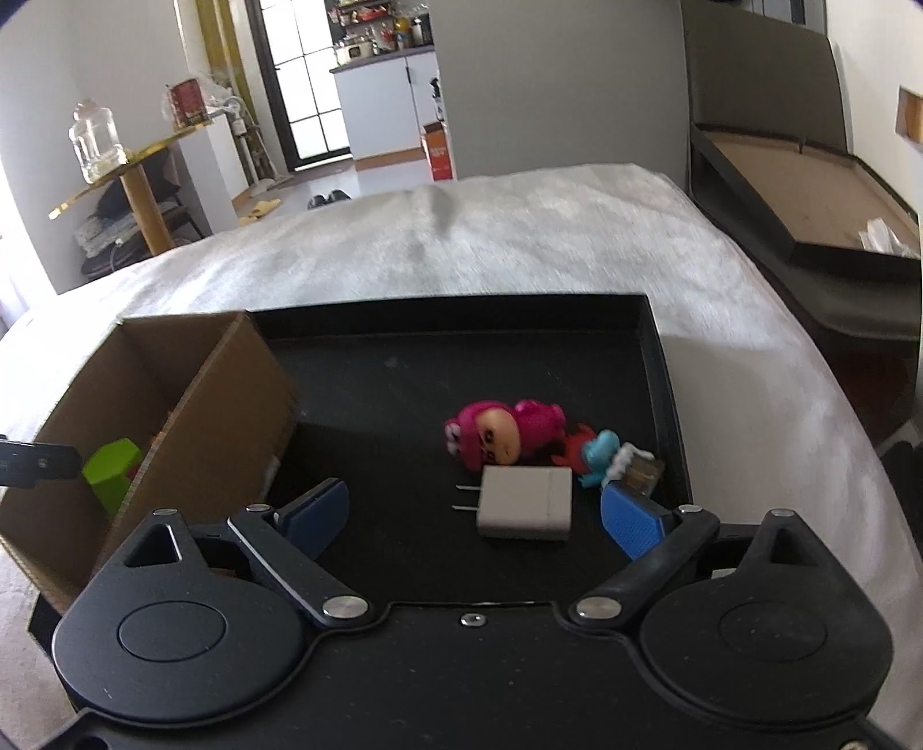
toward the black tray @ <461, 358>, the camera-relative depth direction for the white charger plug: farther
the on-screen vertical direction for getting the white charger plug to the black tray @ <461, 358> is up
